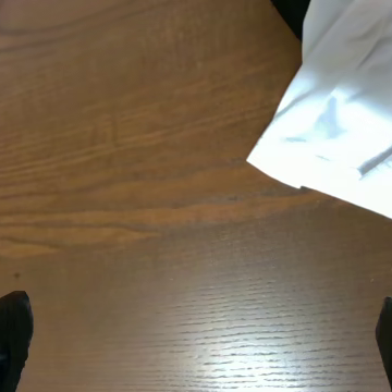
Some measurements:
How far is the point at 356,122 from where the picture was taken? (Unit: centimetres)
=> approx. 23.9 cm
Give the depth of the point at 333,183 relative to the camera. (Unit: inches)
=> approx. 9.9 in
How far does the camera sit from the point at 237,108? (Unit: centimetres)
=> approx. 28.1 cm
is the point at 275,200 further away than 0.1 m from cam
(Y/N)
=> Y
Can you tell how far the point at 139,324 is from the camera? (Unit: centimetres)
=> approx. 30.8 cm
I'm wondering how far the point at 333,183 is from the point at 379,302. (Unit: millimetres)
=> approx. 90 mm
